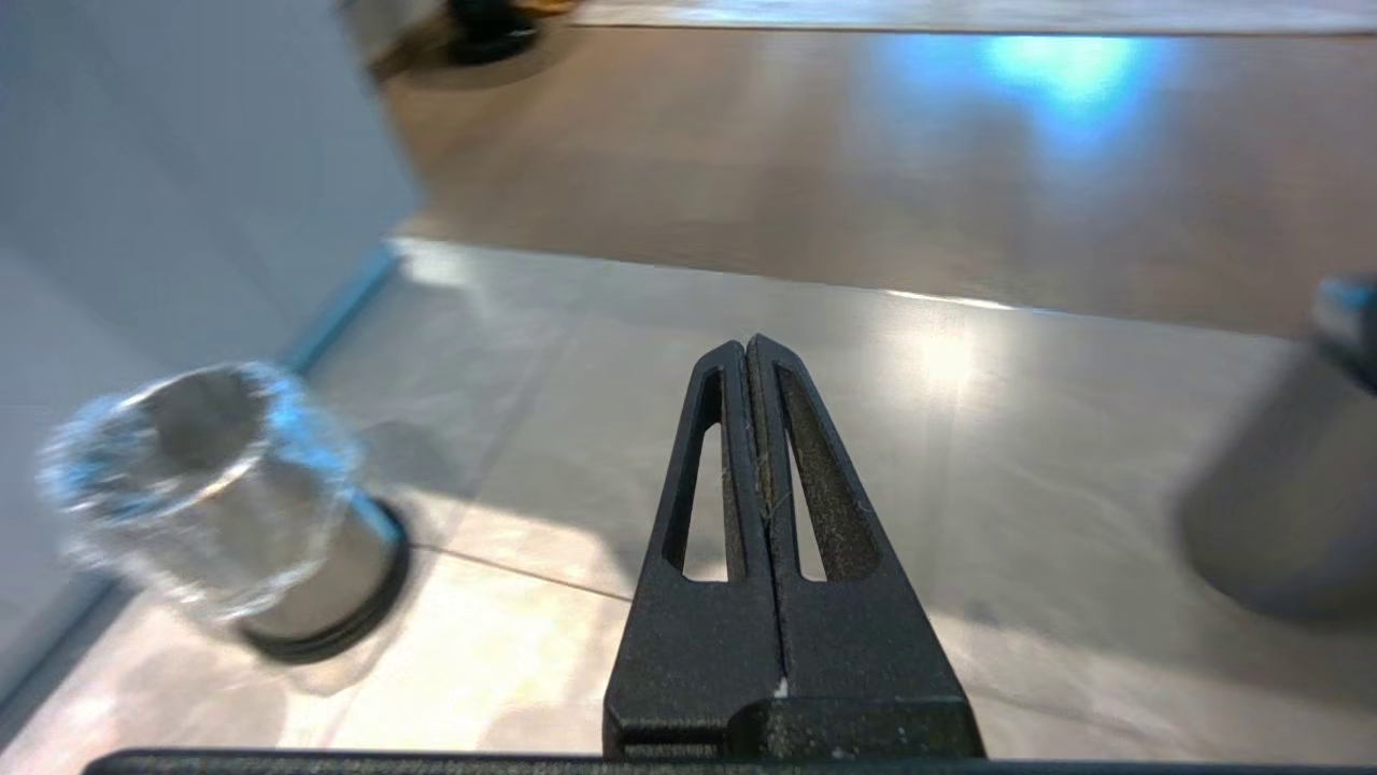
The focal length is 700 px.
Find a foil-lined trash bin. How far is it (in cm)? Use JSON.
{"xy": [274, 572], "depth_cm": 64.0}
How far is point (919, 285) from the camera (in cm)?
108.0
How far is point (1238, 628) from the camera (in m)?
0.701
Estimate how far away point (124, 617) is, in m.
0.852
